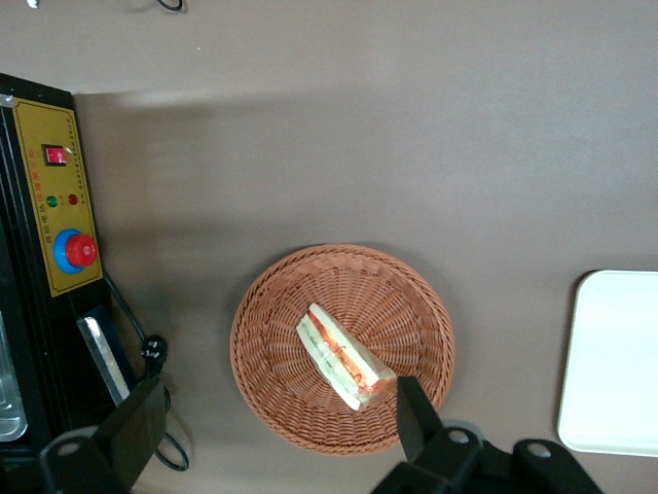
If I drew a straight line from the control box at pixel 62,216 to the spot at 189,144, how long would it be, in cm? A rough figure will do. 18 cm
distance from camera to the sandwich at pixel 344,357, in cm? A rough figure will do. 48 cm
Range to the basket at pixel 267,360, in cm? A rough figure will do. 57 cm
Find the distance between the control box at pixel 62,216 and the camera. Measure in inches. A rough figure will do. 19 in
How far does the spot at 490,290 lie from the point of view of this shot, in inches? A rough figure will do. 21 in
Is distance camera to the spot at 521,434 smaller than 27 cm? No
